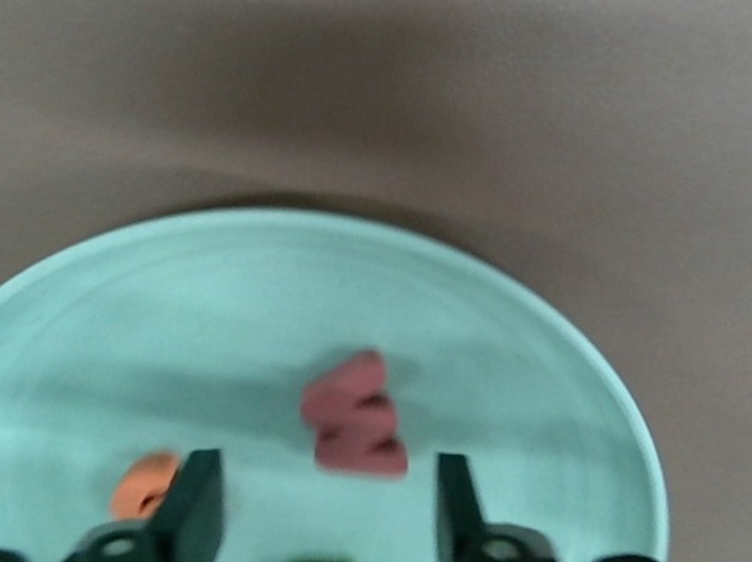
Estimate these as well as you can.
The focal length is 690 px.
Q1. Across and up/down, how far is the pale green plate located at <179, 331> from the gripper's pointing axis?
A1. 4.0 centimetres to the left, 3.5 centimetres up

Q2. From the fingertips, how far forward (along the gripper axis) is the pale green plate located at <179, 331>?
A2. 1.7 centimetres

